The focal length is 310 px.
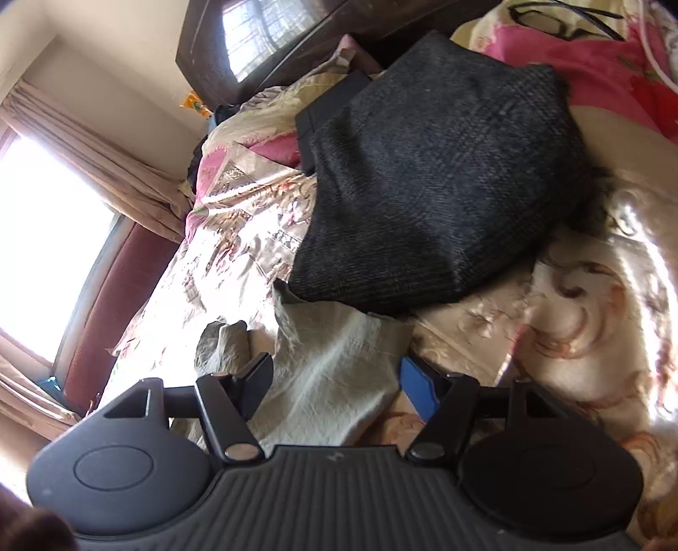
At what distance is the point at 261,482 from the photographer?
1.88 inches

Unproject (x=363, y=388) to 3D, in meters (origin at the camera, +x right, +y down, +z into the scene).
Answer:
(0.014, 0.050, 0.148)

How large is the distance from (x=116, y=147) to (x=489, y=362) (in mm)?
2449

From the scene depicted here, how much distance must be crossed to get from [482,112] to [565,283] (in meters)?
0.084

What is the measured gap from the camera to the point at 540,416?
6.8 centimetres

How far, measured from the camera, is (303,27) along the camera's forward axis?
55.3cm

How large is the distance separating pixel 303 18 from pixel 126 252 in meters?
1.938

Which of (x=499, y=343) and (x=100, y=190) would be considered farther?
(x=100, y=190)

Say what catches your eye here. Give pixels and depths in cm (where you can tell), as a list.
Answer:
- dark headboard (263,43): 67.0 cm
- folded dark grey garment (436,169): 16.0 cm
- pants (334,352)

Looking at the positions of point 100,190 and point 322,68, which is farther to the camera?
point 100,190

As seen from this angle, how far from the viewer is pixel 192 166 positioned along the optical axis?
1450 mm

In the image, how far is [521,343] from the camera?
0.107m

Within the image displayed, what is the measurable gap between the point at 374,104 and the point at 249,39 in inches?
29.72

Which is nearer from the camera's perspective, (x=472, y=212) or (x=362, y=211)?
(x=472, y=212)

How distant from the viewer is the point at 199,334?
1.694 feet

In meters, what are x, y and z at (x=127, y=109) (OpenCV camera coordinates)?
(-1.504, -1.282, 1.670)

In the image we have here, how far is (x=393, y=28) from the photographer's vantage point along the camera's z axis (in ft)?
1.452

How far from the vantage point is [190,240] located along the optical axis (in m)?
0.805
